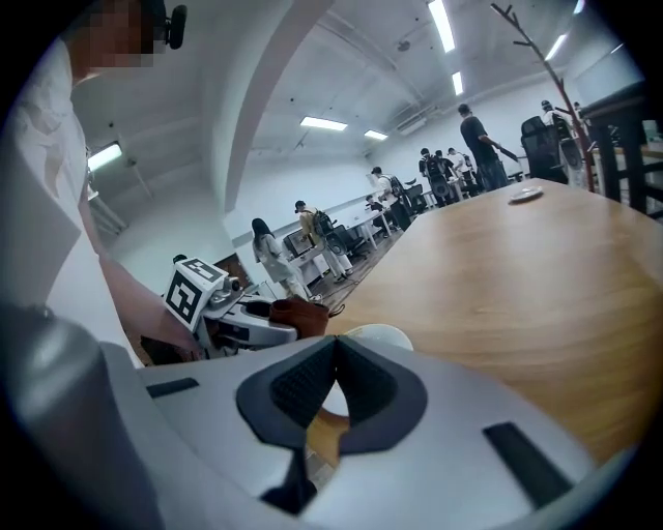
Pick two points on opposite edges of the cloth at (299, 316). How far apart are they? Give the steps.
Actual span ≈ 8.0 cm
Edges: (269, 310), (327, 323)
Span in pixels = √((327 - 269)² + (323 - 310)²) = 59 px
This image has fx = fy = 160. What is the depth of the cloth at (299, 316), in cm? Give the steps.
Depth = focal length × actual span / span in pixels = 160 × 8.0 / 59 = 21.7 cm
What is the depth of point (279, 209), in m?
3.049
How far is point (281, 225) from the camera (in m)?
3.053
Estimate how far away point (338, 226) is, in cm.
372.7
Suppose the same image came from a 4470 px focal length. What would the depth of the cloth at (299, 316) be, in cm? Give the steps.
Depth = focal length × actual span / span in pixels = 4470 × 8.0 / 59 = 606.1 cm
